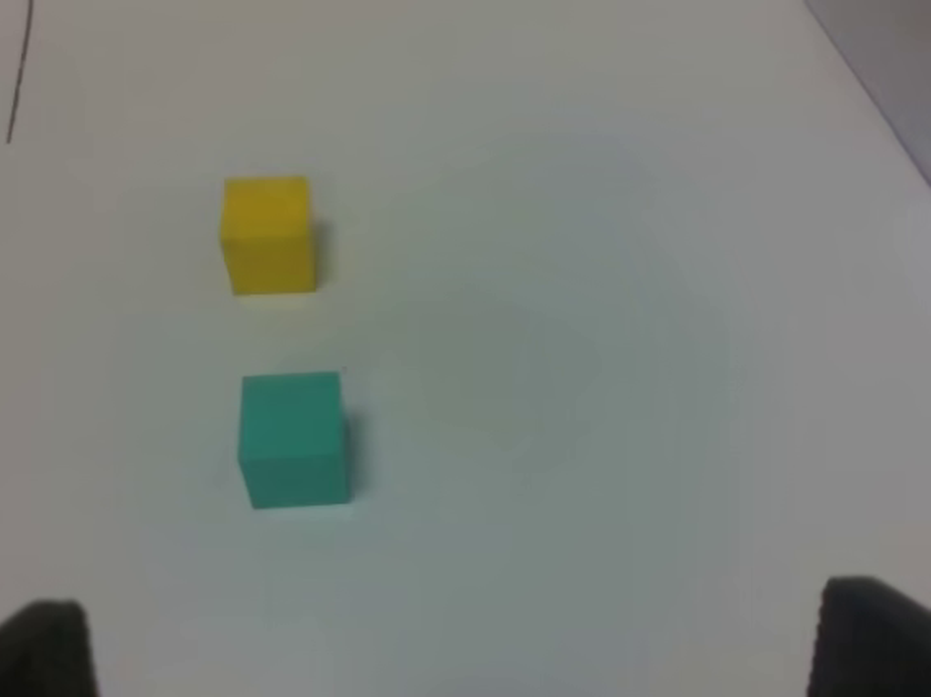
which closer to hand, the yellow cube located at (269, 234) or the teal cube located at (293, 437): the teal cube
